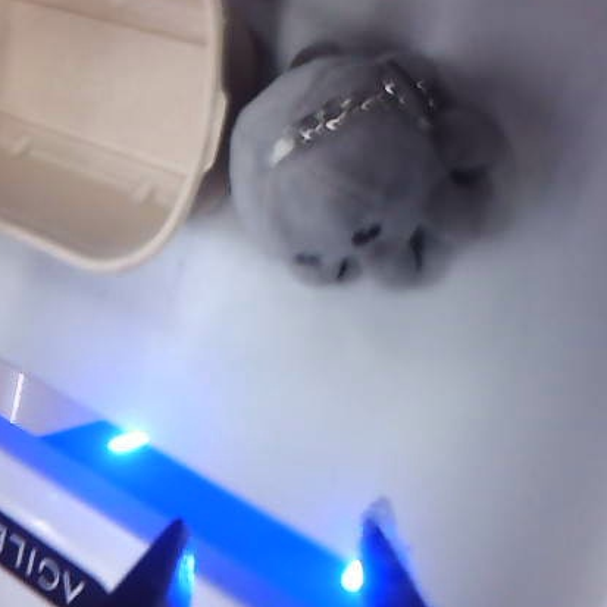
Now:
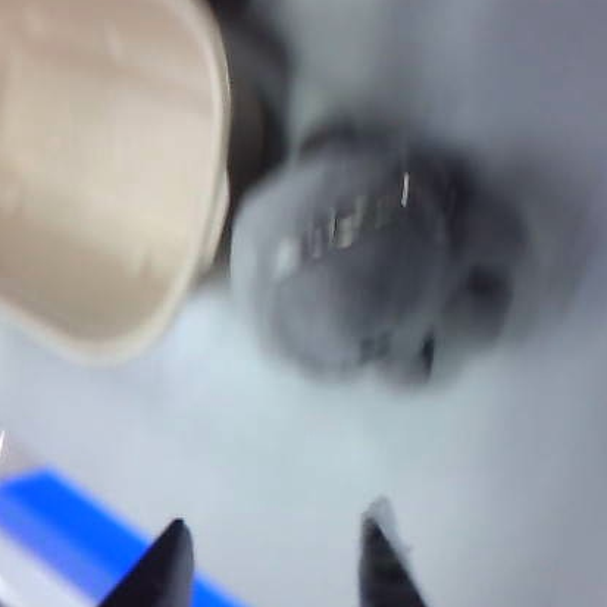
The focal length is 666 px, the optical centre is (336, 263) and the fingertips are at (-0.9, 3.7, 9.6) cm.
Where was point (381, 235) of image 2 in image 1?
[367, 127]
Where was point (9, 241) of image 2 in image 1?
[18, 178]
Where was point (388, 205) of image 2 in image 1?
[372, 98]
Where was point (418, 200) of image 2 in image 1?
[400, 96]
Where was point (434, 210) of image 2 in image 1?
[416, 109]
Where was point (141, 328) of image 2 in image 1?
[148, 243]
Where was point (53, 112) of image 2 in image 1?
[55, 60]
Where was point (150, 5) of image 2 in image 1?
out of view
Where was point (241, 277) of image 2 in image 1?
[240, 178]
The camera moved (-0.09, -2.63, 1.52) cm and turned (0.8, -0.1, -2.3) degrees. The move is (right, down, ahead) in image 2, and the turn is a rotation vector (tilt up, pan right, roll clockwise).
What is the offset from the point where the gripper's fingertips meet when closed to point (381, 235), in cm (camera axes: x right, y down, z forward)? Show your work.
Match in image 1: (367, 127)
Lens distortion: small
Corrected for the turn = (367, 127) rotated by (-0.8, 0.1, 2.3) degrees = (373, 138)
Parallax in y = 138 - 235 = -97 px
Pixels from centre = 138 - 263 = -125 px
Depth = (focal length * move down - pixels from centre * move ahead) / parallax = (666 * (-2.63) - (-125) * 1.52) / (-97) = (-1751.58 - (-190)) / (-97) = -1561.58 / (-97) = 16.1 cm
Right of the camera = (x - centre x) * depth / focal length = (381 - 336) * 16.1 / 666 = 1.1 cm
Down from the camera = (y - centre y) * depth / focal length = (235 - 263) * 16.1 / 666 = -0.7 cm
From the fingertips = (right, down, depth) - fingertips = (1.1, -0.7, 16.1) - (-0.9, 3.7, 9.6) = (2.0, -4.4, 6.5) cm
Would the fingertips close on that exact spot? no
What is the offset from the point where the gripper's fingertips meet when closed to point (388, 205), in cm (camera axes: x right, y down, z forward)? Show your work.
Match in image 1: (372, 98)
Lens distortion: small
Corrected for the turn = (372, 98) rotated by (-0.8, 0.1, 2.3) degrees = (379, 109)
Parallax in y = 109 - 205 = -96 px
Pixels from centre = 109 - 263 = -154 px
Depth = (focal length * move down - pixels from centre * move ahead) / parallax = (666 * (-2.63) - (-154) * 1.52) / (-96) = (-1751.58 - (-234.08)) / (-96) = -1517.5 / (-96) = 15.8 cm
Right of the camera = (x - centre x) * depth / focal length = (388 - 336) * 15.8 / 666 = 1.2 cm
Down from the camera = (y - centre y) * depth / focal length = (205 - 263) * 15.8 / 666 = -1.4 cm
From the fingertips = (right, down, depth) - fingertips = (1.2, -1.4, 15.8) - (-0.9, 3.7, 9.6) = (2.1, -5.1, 6.2) cm
Would the fingertips close on that exact spot? no
